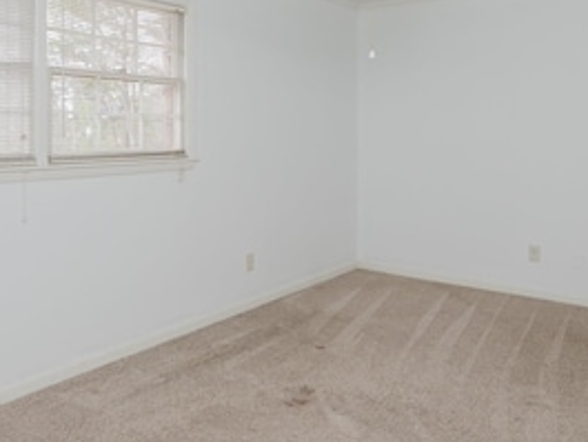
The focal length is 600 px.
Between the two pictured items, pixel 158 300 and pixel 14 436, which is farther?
pixel 158 300

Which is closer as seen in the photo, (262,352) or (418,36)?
(262,352)

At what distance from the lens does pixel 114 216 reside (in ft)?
11.6

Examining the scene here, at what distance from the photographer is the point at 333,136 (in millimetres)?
5274

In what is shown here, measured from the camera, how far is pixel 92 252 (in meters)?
3.44

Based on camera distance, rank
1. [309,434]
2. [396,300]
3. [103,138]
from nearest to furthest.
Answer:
[309,434] → [103,138] → [396,300]

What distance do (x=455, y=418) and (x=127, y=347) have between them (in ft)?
6.24

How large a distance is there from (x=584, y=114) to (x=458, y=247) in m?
1.50

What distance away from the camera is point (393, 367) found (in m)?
3.51

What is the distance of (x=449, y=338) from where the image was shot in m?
3.96

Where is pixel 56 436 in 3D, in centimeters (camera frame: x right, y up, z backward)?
(-103, -92, -280)

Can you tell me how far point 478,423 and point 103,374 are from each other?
1.97 metres

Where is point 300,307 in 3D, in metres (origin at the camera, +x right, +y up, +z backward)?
(0.06, -0.62, -4.60)

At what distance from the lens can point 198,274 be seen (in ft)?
13.6

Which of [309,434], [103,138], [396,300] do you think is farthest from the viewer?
[396,300]

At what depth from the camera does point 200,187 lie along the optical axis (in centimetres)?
406

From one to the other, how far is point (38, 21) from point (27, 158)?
0.71 m

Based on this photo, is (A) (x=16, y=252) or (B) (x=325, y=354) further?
(B) (x=325, y=354)

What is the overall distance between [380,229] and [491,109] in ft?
4.94

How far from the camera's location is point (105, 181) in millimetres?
3450

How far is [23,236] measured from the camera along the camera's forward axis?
10.2ft

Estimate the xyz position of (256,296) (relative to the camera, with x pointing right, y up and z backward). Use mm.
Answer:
(-275, -536, -4621)

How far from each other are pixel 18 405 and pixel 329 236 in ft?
9.54
